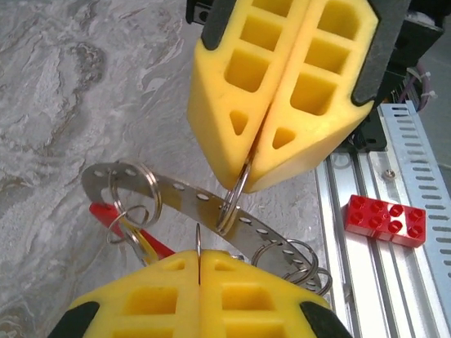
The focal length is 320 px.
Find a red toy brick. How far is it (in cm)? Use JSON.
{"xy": [397, 223], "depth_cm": 29.0}
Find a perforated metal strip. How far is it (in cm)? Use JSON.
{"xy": [422, 178], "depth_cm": 33.6}
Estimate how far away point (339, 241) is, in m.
0.309
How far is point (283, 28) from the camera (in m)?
0.088
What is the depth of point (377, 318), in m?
0.270
